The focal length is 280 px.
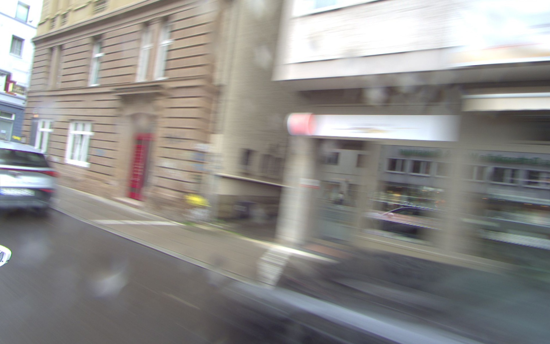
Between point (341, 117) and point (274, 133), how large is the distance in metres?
5.38

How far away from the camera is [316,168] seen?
699 centimetres

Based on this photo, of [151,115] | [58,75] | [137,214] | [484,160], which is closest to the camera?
[137,214]

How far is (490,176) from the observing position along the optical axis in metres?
10.0

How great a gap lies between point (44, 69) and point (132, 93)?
848 centimetres

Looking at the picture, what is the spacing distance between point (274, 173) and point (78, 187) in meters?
7.67

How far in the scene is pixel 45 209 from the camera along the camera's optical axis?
639cm

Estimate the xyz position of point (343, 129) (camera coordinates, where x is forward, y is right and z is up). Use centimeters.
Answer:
(614, 145, 105)

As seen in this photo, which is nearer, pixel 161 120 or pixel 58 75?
pixel 161 120

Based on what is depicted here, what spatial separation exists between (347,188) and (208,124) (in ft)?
15.1

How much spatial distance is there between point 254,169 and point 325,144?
13.4 feet

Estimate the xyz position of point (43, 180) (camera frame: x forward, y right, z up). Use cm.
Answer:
(630, -518, -2)

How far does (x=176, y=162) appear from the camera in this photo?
8178 millimetres

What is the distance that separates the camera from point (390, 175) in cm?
1171

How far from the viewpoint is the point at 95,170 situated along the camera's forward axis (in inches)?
416

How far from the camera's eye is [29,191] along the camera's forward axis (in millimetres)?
5999

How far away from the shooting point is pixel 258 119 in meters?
10.3

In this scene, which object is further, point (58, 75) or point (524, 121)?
point (58, 75)

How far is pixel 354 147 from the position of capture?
657cm

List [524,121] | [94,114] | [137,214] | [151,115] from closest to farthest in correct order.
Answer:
[524,121], [137,214], [151,115], [94,114]

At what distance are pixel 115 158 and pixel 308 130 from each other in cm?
708

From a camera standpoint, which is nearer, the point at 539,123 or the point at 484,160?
the point at 539,123

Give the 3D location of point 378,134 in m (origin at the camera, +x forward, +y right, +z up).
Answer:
(5.76, 2.08, 0.89)
